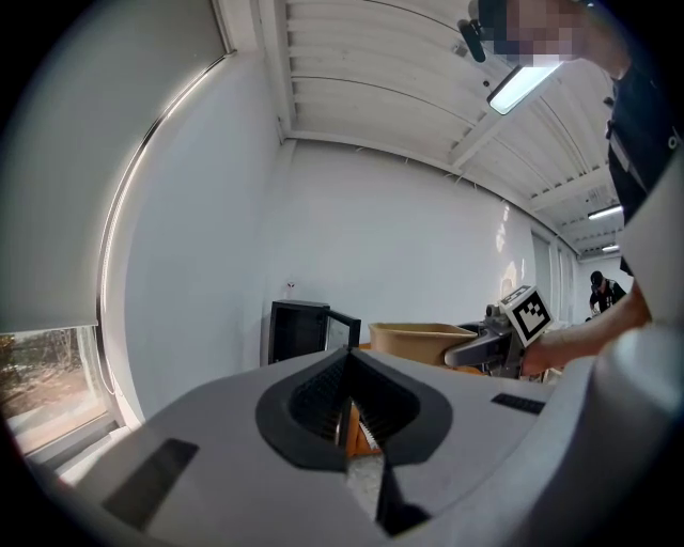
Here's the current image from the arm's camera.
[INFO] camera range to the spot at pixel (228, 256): 932 mm
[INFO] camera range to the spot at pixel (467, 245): 1658 mm
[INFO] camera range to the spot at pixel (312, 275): 1389 mm
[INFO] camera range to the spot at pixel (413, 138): 1467 mm
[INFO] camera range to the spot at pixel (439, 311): 1510 mm
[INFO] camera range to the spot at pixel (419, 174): 1680 mm
